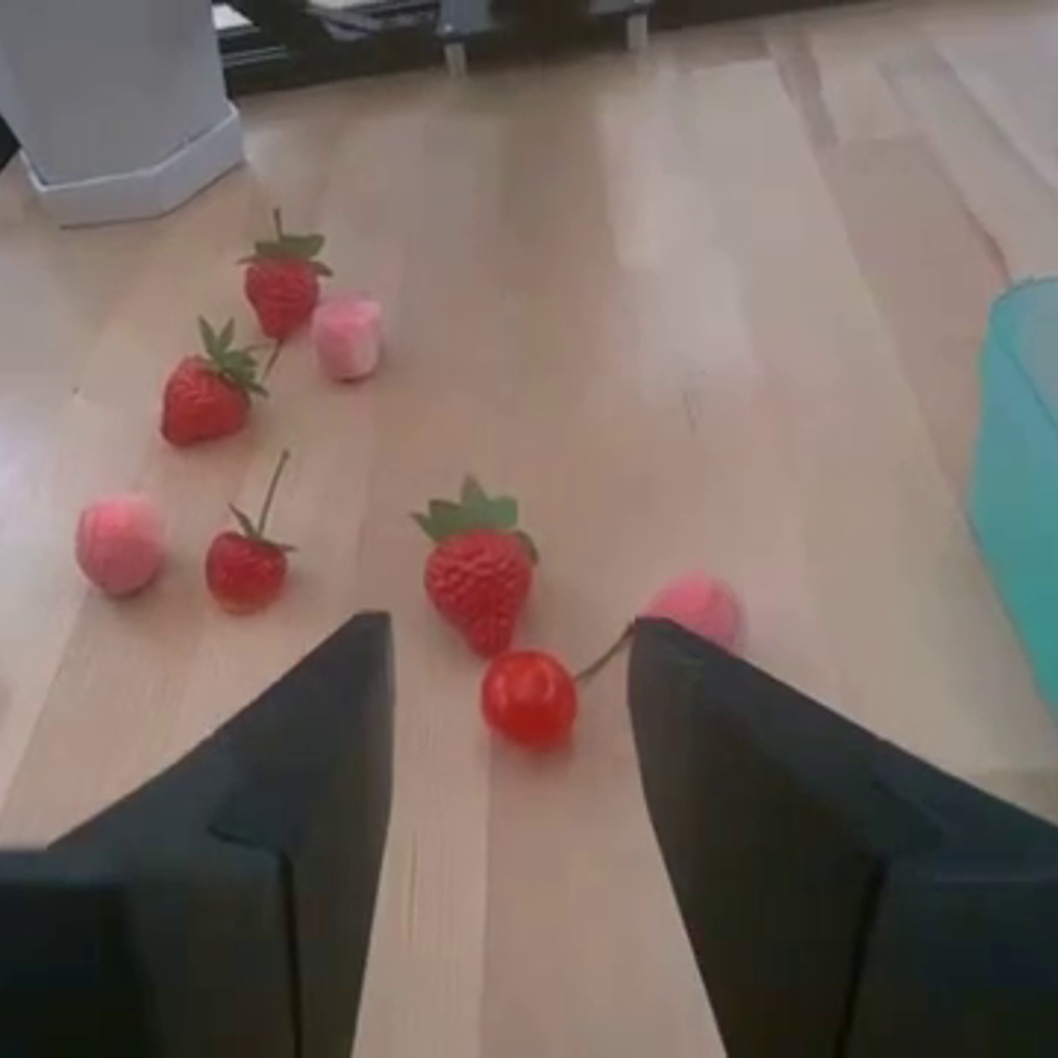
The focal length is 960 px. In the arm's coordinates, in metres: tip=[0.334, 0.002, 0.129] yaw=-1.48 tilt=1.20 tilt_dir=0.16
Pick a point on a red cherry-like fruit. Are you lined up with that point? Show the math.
Red cherry-like fruit: pixel (530, 697)
Where the gripper would land if lowered straight down: below the picture
Error right in the picture ~ -0.002 m
Error up in the picture ~ 0.086 m
Picture right, in the arm's axes = (cos(yaw), sin(yaw)) = (cos(-1.48), sin(-1.48)) = (0.091, -0.996)
Picture up, in the arm's axes = (-sin(yaw), cos(yaw)) = (0.996, 0.091)
Move = error right * picture right + error up * picture up = -0.002 * (0.091, -0.996) + 0.086 * (0.996, 0.091) = (0.085, 0.010) m
New position = tip + move = (0.334, 0.002) + (0.085, 0.010) = (0.419, 0.012) m
Length of the move = sqrt(0.085**2 + 0.010**2) = 0.086 m
Lined up (within 0.02 m)? 0.086 >= 0.02, so no
